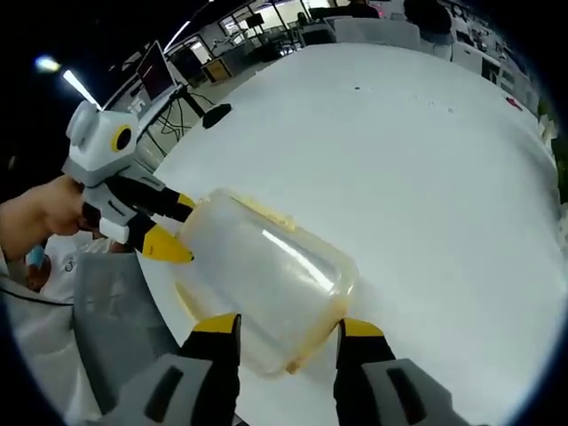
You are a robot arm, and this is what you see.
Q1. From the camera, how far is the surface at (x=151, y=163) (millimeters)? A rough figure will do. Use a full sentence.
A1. The range from the camera to the surface at (x=151, y=163) is 1512 mm.

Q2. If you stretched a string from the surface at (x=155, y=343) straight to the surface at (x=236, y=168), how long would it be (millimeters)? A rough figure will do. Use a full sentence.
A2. Measured point to point, the surface at (x=155, y=343) and the surface at (x=236, y=168) are 347 mm apart.

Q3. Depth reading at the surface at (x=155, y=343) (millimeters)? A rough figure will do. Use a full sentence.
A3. The camera depth at the surface at (x=155, y=343) is 214 mm.

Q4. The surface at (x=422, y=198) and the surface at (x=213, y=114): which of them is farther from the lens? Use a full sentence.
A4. Between the surface at (x=422, y=198) and the surface at (x=213, y=114), the greater distance from the camera belongs to the surface at (x=213, y=114).

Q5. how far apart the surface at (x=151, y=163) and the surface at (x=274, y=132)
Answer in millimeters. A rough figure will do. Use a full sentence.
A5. The straight-line distance between the surface at (x=151, y=163) and the surface at (x=274, y=132) is 1887 mm.

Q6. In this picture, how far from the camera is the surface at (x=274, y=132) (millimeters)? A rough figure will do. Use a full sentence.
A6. The surface at (x=274, y=132) is at a depth of 322 mm.

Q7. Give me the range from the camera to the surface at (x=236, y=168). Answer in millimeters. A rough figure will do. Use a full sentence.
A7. The distance between the lens and the surface at (x=236, y=168) is 314 mm.

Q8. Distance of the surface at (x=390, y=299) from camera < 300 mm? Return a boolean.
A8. true

